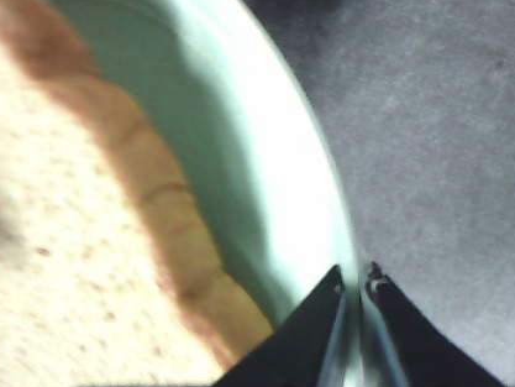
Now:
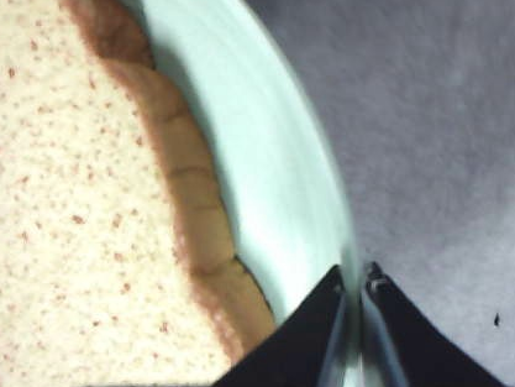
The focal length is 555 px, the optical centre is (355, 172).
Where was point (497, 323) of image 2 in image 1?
out of view
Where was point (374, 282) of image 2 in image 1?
on the gripper
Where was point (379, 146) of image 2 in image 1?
out of view
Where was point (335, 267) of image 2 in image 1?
on the gripper
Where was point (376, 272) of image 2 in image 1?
on the gripper
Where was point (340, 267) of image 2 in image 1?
on the gripper
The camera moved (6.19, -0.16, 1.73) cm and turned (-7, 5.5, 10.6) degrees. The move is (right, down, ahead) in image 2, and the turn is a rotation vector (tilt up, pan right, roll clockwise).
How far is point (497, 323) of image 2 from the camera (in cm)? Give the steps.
Match in image 1: out of view, so can't triangulate
Depth by eye ≈ 25.3 cm
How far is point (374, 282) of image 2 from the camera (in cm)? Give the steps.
Match in image 1: it moves with the camera, so can't triangulate
Depth by eye ≈ 11.8 cm
